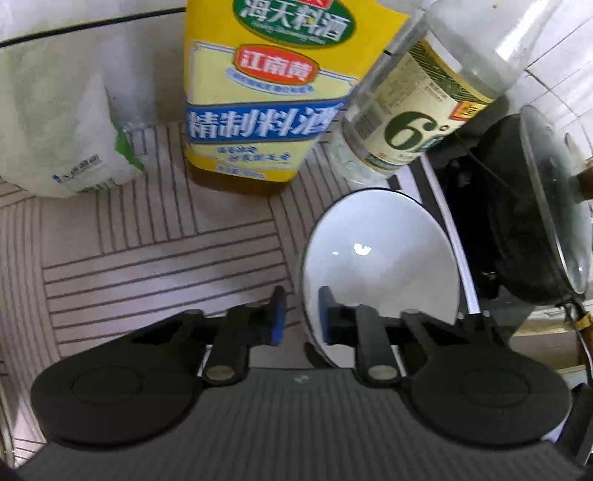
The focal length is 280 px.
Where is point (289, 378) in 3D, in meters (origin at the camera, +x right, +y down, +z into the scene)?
(-0.003, 0.032, 0.063)

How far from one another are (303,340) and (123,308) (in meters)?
0.116

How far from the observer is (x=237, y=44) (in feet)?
0.289

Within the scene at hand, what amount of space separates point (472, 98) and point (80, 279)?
0.902ft

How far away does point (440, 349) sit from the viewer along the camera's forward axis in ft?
0.227

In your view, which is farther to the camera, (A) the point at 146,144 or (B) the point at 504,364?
(A) the point at 146,144

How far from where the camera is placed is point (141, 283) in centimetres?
14.7

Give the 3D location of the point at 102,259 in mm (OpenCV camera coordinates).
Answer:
(-126, 7, 142)

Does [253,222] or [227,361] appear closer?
[227,361]

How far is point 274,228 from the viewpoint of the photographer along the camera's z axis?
0.183 m

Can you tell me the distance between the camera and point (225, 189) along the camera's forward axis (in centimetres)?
17.8

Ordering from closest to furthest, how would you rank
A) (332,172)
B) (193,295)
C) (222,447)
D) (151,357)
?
(222,447), (151,357), (193,295), (332,172)

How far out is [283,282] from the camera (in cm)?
17.7

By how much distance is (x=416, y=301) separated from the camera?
0.633ft

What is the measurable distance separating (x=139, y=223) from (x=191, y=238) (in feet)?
0.119

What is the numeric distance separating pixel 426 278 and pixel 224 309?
0.145 meters

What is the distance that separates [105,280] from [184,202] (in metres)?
0.072

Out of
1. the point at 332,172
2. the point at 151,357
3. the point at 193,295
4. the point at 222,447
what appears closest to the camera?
the point at 222,447

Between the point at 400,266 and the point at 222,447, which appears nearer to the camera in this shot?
the point at 222,447

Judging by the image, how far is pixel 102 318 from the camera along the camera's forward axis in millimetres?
133

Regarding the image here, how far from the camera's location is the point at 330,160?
0.691 feet

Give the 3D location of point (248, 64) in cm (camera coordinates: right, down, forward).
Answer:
(-2.3, -7.9, 9.9)

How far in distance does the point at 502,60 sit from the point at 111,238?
267mm
